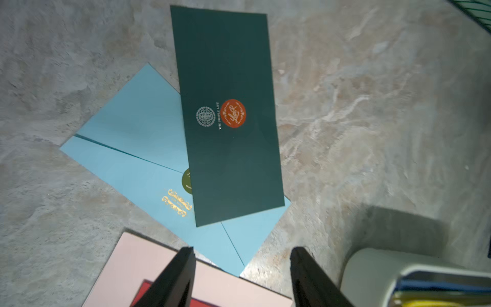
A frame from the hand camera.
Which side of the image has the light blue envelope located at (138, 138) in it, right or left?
left
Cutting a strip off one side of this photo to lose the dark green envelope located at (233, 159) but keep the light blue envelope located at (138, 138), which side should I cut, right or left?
right
